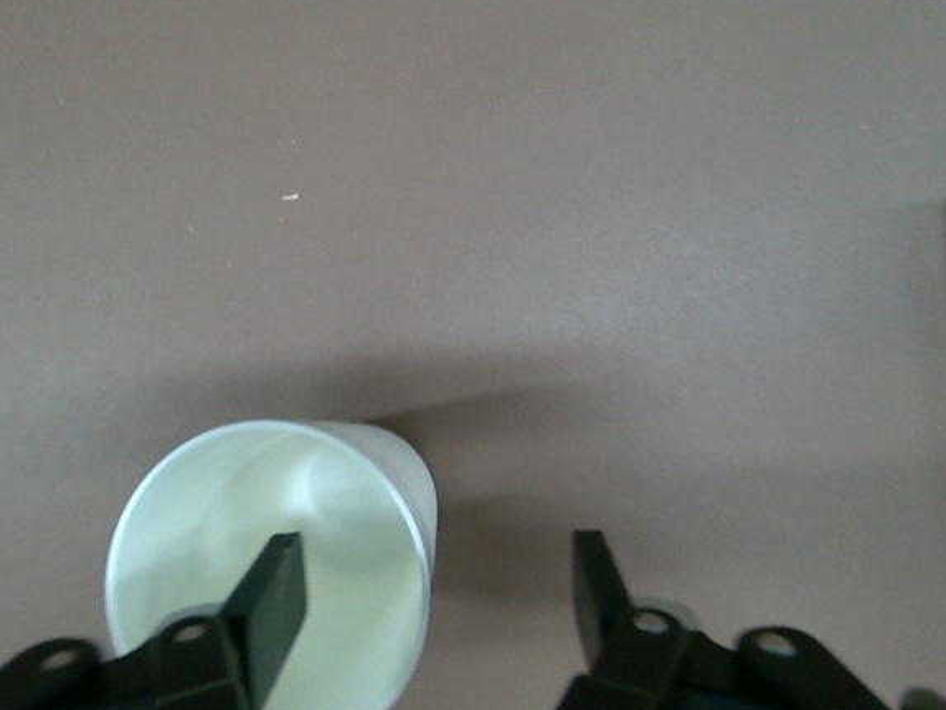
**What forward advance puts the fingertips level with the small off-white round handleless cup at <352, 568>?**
Roughly 42 millimeters.

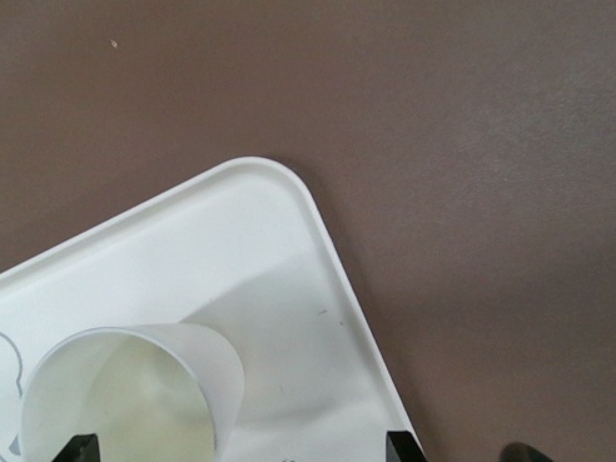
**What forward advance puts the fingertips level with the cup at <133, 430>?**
Roughly 64 millimeters.

